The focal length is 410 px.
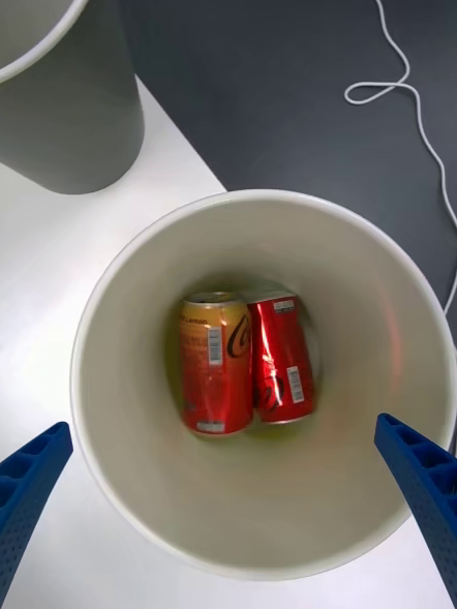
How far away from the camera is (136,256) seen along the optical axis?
0.806 feet

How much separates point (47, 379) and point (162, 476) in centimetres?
24.7

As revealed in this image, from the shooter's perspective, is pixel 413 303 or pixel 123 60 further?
pixel 123 60

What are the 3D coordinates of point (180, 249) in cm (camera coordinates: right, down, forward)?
(-3.4, -3.8, 28.6)

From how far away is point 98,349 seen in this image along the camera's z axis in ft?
0.808

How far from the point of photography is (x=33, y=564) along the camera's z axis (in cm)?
42.2

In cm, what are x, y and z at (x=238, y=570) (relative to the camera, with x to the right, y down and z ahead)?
(0.5, 14.1, 21.1)

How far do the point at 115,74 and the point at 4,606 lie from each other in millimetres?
526

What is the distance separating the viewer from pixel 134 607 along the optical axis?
1.382ft

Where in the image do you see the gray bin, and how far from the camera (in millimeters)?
(69, 133), 322 millimeters

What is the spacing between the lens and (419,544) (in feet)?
1.439

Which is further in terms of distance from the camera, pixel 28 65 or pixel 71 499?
pixel 71 499

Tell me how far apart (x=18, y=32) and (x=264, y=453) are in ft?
1.378

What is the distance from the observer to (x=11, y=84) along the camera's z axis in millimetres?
236

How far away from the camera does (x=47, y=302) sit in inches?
18.09

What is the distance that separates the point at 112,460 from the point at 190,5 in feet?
1.751

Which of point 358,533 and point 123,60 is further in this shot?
point 123,60

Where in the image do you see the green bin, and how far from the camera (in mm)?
(116, 476), 224 mm

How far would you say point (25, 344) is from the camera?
45.4cm

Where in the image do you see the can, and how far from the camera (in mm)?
(215, 367), 335 mm
